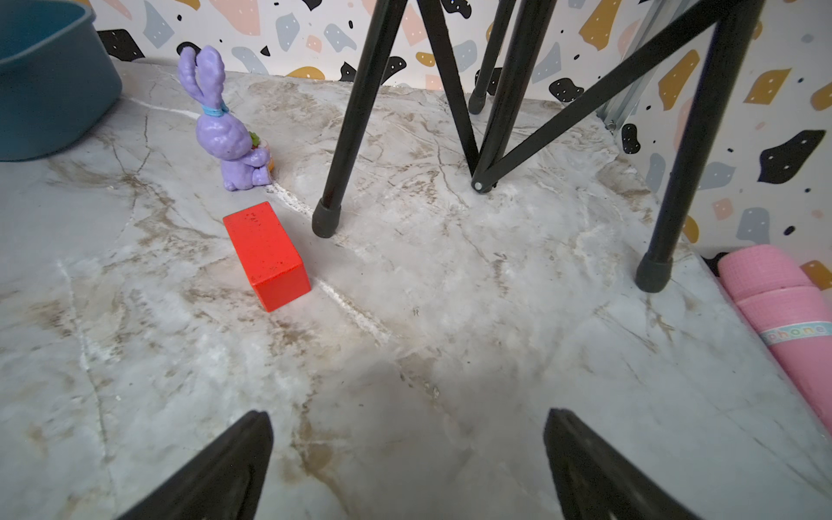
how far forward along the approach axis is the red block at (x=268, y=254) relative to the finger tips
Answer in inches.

Around 3.3 inches forward.

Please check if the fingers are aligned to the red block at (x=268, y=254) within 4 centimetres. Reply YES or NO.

NO.

